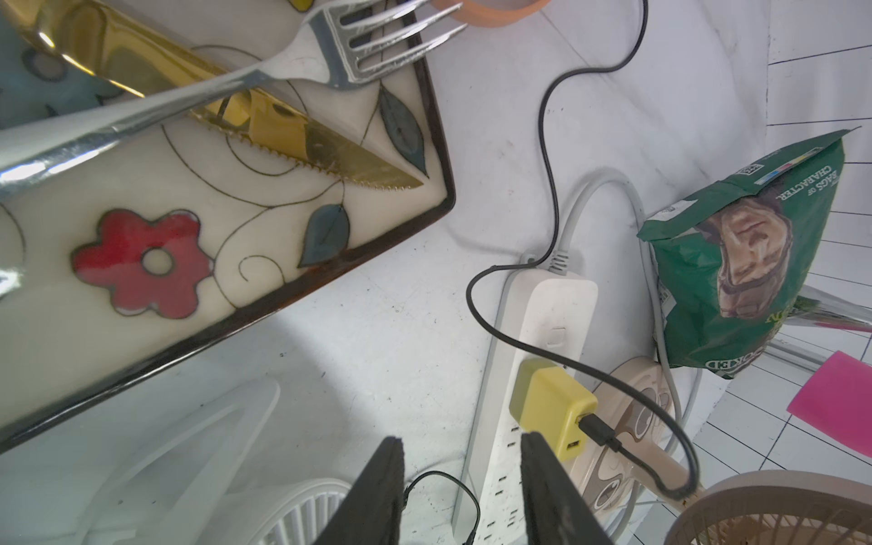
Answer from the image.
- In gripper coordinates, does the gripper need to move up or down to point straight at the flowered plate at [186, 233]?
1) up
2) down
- 1
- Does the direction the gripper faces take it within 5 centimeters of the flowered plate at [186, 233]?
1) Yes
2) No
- 2
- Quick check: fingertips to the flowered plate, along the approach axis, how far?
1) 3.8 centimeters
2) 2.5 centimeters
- 1
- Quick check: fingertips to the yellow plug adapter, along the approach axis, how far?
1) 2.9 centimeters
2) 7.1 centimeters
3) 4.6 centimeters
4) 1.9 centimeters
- 2
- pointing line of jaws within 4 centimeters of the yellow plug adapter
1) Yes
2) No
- 2
